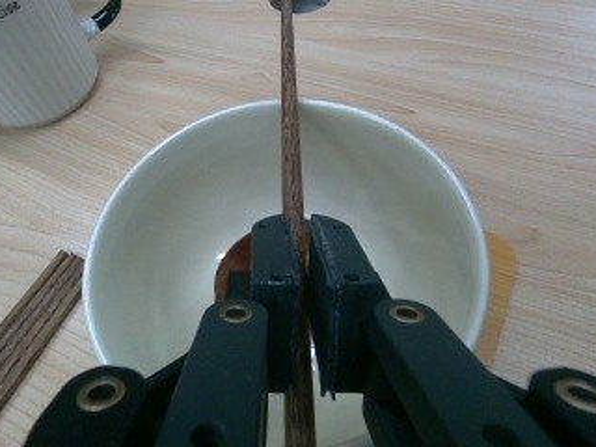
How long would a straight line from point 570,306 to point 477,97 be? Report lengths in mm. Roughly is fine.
127

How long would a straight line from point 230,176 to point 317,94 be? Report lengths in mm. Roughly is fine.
114

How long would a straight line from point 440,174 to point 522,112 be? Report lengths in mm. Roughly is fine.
137

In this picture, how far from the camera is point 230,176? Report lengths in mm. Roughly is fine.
167

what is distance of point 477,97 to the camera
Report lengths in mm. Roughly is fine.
244

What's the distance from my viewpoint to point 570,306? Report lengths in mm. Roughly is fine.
178

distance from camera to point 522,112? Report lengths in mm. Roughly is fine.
236

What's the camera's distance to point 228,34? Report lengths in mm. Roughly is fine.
293

